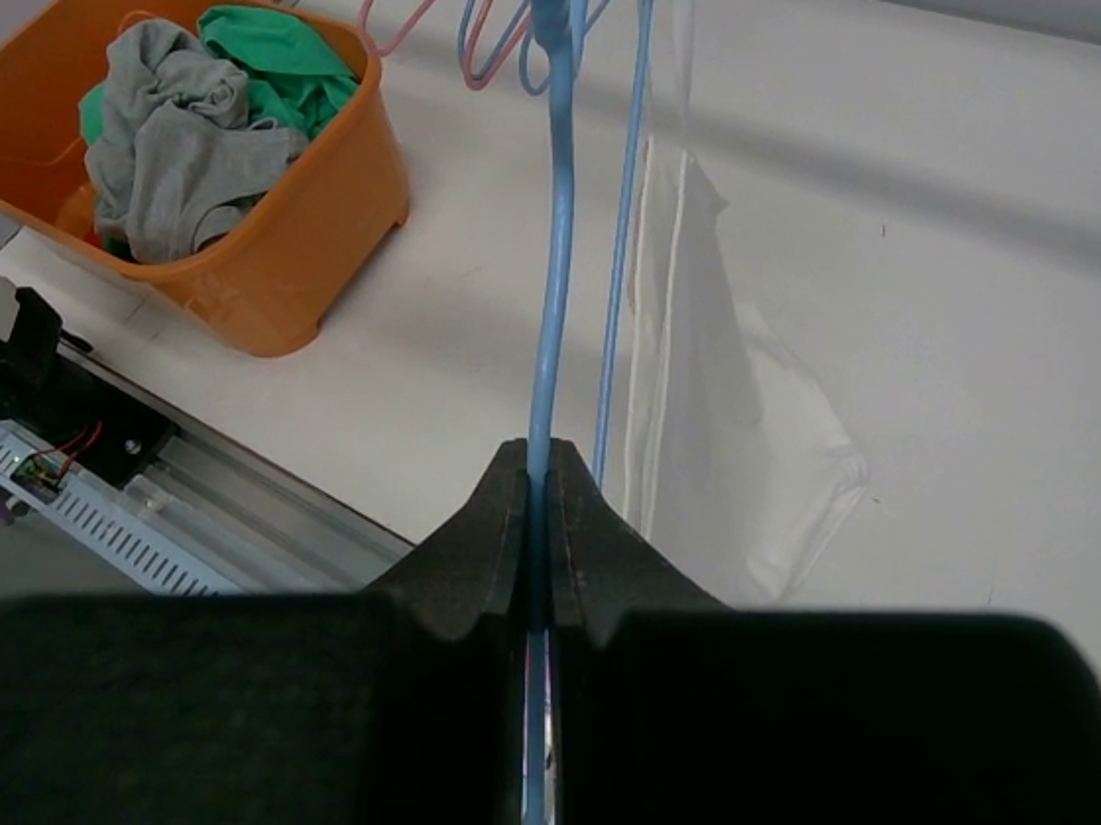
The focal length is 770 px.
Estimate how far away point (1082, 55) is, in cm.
71.8
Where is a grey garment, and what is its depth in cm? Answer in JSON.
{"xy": [177, 162], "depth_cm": 59.8}
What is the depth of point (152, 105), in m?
0.612
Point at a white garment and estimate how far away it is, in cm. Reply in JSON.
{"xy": [746, 470], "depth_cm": 57.1}
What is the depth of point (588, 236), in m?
0.699
